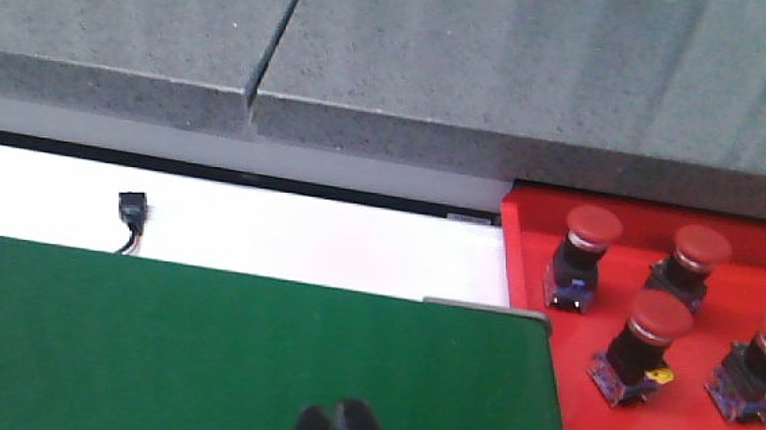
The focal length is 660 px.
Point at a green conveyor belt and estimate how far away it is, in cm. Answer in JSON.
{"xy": [60, 363], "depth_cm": 34.7}
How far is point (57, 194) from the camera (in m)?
0.554
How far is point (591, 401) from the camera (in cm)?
44.5
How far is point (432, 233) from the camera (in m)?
0.562
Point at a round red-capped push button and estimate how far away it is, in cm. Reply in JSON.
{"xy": [596, 225], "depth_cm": 46.0}
